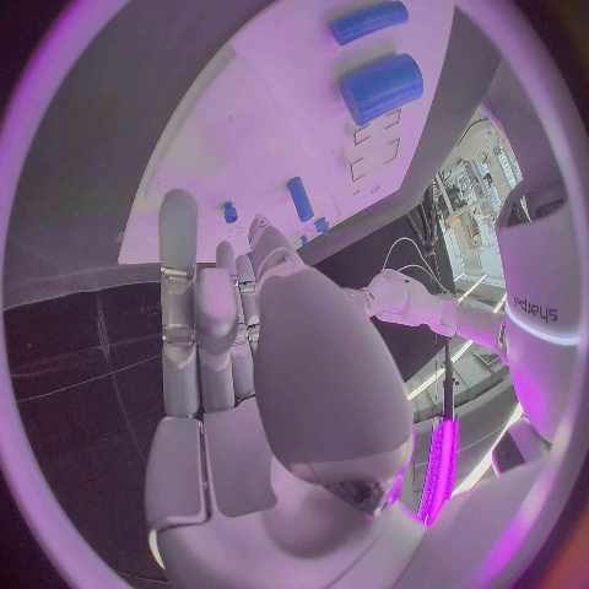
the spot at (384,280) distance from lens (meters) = 0.341
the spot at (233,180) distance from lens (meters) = 0.141
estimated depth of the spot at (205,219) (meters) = 0.167
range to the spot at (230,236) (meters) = 0.229
